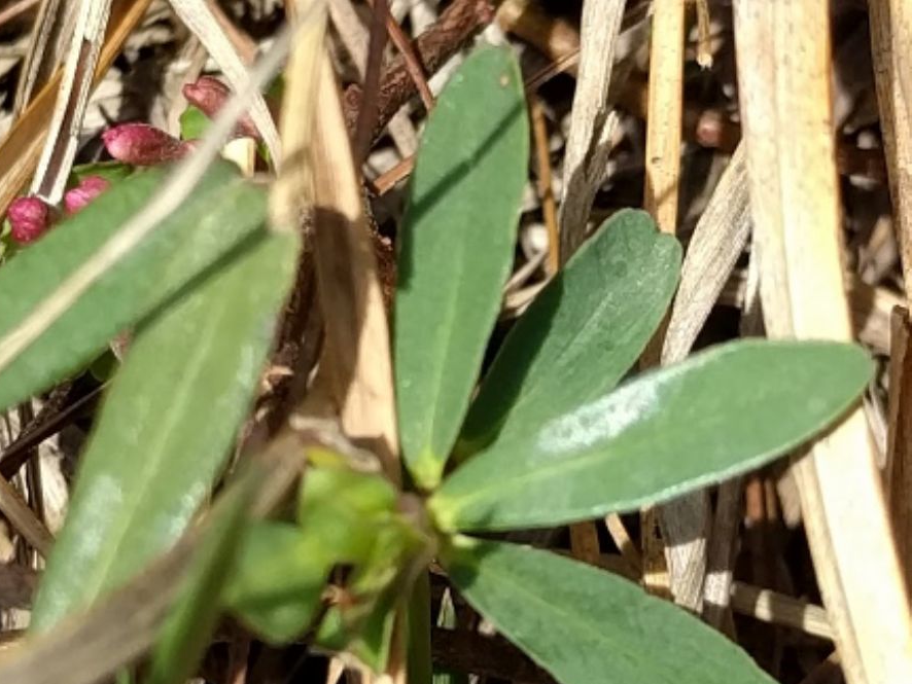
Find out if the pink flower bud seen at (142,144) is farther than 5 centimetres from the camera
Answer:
Yep
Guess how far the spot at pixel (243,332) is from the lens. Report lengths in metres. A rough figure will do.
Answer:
About 0.09 metres
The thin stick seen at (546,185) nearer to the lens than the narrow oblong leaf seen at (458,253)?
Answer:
Nope
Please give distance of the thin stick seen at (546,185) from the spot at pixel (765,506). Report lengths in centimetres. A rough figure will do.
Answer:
About 2 centimetres
